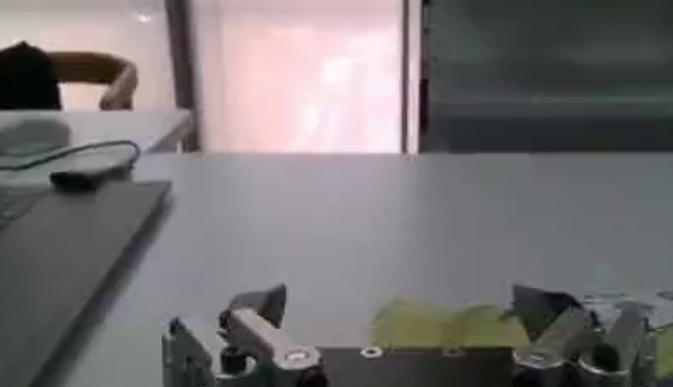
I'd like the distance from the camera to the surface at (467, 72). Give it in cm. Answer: 135.3
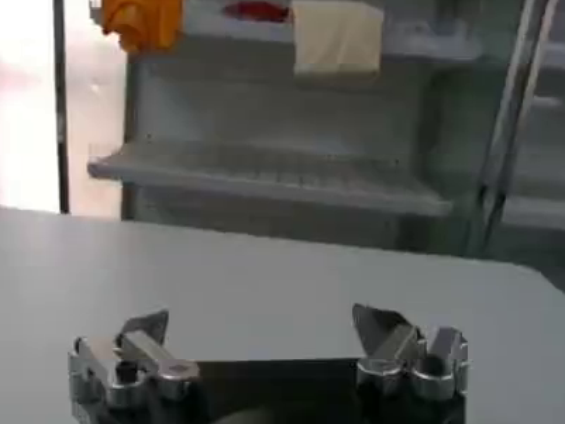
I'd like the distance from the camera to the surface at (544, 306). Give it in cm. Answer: 51.8
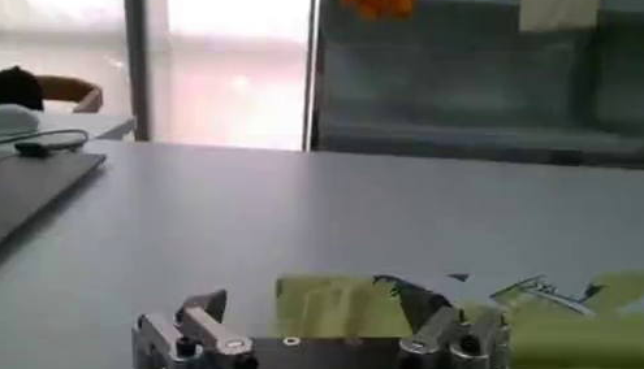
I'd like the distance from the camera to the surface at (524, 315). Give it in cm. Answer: 28.5
